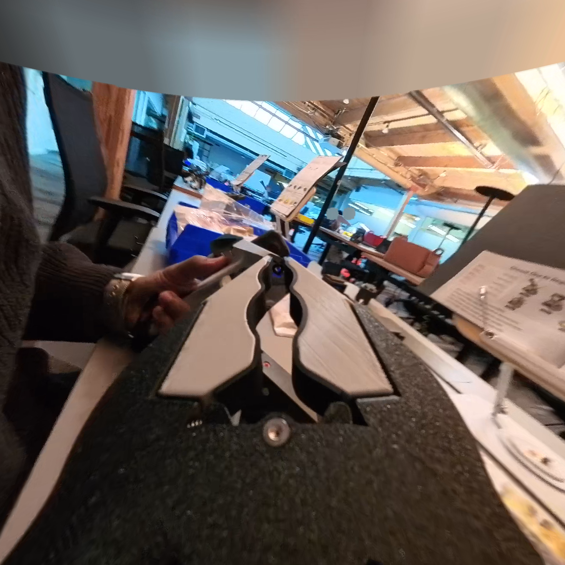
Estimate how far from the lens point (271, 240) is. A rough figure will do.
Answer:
Close to 31 cm.
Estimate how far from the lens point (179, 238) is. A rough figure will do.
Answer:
Close to 41 cm.
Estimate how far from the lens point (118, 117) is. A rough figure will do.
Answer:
Close to 141 cm.
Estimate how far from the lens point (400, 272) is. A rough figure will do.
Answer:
Close to 207 cm.
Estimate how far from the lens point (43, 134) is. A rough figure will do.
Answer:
Close to 351 cm.
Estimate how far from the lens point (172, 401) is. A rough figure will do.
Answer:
Close to 6 cm.
